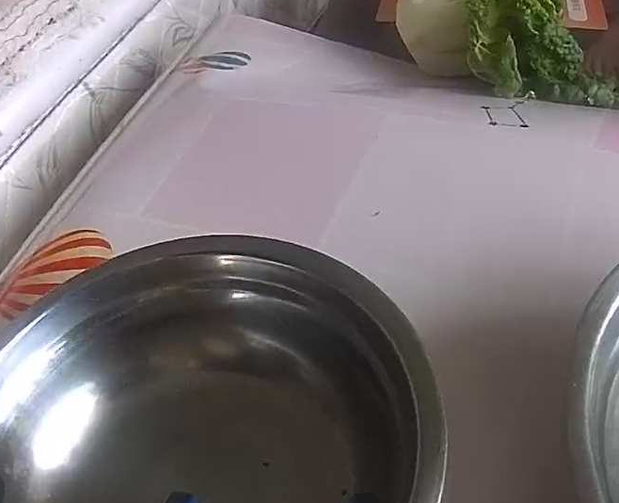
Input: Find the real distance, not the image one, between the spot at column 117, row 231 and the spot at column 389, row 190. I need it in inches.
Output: The direct distance between the spot at column 117, row 231 and the spot at column 389, row 190 works out to 5.4 inches.
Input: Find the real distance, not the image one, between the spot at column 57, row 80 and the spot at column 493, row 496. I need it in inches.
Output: The direct distance between the spot at column 57, row 80 and the spot at column 493, row 496 works out to 16.4 inches.
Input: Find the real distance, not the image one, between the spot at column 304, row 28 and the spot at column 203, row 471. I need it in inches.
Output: The direct distance between the spot at column 304, row 28 and the spot at column 203, row 471 works out to 29.5 inches.
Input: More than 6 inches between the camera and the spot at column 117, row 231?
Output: yes
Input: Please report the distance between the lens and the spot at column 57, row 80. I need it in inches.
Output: In this image, the depth of the spot at column 57, row 80 is roughly 19.0 inches.
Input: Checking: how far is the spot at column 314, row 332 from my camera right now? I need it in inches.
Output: From where the picture was taken, the spot at column 314, row 332 is about 8.4 inches away.
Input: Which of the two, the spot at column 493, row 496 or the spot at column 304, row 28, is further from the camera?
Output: In terms of distance to the camera, between the spot at column 493, row 496 and the spot at column 304, row 28 the larger belongs to the spot at column 304, row 28.
